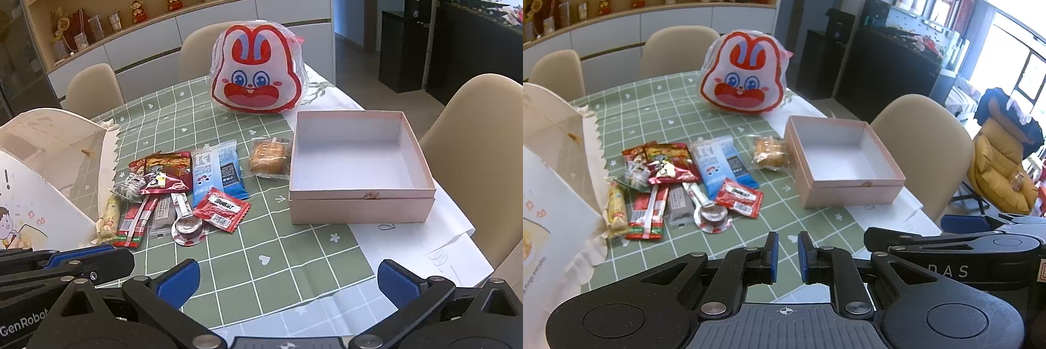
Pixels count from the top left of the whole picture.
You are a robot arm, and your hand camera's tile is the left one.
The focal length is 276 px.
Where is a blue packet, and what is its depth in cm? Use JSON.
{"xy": [218, 172], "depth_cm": 46.7}
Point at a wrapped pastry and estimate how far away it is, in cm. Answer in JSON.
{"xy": [268, 161], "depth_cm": 44.6}
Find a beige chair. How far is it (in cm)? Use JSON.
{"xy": [501, 153], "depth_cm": 51.4}
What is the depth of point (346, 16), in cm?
290.7
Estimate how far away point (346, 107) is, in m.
0.593
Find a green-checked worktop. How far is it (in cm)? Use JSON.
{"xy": [248, 271], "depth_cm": 35.1}
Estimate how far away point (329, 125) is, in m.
0.490
